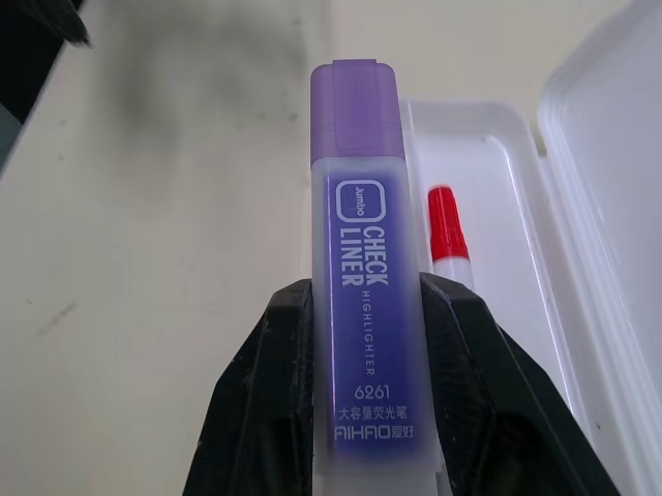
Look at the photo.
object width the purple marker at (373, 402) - 2 cm
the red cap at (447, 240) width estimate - 1 cm
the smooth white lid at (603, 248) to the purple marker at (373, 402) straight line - 13 cm
